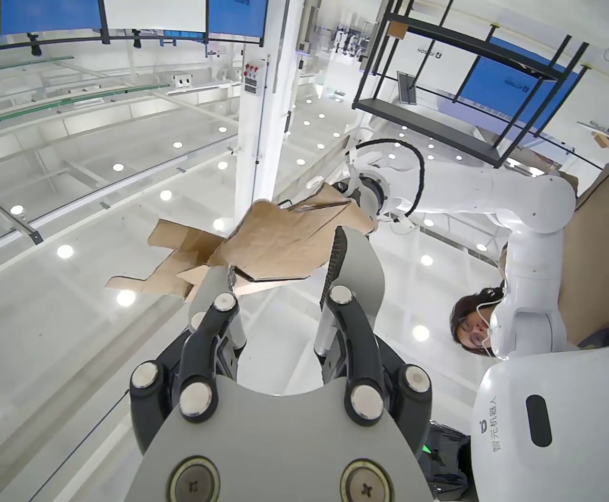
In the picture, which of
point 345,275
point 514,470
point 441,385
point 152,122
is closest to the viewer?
point 345,275

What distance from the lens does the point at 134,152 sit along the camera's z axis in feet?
14.62

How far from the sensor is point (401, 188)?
12.98 inches

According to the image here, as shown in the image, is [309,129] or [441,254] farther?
[309,129]

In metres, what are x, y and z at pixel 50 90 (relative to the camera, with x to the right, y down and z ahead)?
(-3.766, -2.430, 3.330)

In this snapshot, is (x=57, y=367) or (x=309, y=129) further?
(x=309, y=129)

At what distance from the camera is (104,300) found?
291.5 cm

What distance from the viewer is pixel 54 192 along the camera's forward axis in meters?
3.48

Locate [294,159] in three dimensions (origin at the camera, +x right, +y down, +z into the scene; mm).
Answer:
(20, -1826, 4956)

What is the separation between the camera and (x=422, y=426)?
6.4cm

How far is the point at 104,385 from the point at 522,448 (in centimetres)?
387.3

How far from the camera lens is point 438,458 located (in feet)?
1.43

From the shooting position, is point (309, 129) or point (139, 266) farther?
point (309, 129)

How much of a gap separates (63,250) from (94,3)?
299.4 centimetres

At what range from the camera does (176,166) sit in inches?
174.16

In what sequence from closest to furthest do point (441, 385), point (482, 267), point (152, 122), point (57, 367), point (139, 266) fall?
point (57, 367) → point (441, 385) → point (139, 266) → point (482, 267) → point (152, 122)

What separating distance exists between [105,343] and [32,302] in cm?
109.0

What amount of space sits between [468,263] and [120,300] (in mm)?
5562

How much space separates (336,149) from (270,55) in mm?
2635

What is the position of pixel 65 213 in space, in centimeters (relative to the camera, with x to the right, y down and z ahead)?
(-322.2, -45.8, 321.2)

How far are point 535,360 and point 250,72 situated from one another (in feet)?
13.11

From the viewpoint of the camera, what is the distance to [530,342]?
42.0cm

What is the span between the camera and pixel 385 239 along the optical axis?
4.25m
